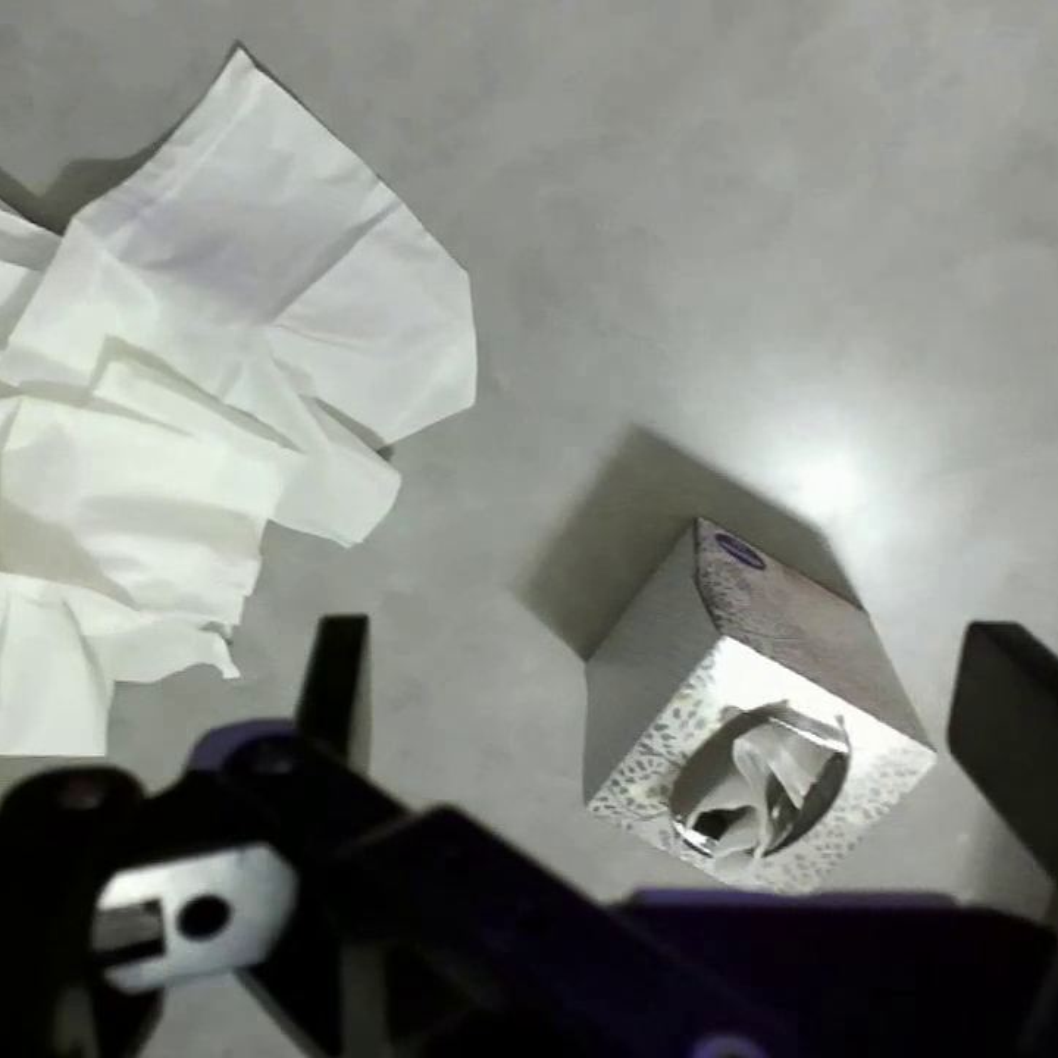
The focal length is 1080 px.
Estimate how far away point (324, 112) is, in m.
0.514
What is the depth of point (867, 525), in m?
0.563
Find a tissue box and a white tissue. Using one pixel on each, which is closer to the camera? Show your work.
Tissue box: at (733, 641), depth: about 45.4 cm
White tissue: at (165, 357), depth: about 53.5 cm
Compare the depths: 45.4 < 53.5
Closer: tissue box
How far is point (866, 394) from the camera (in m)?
0.536
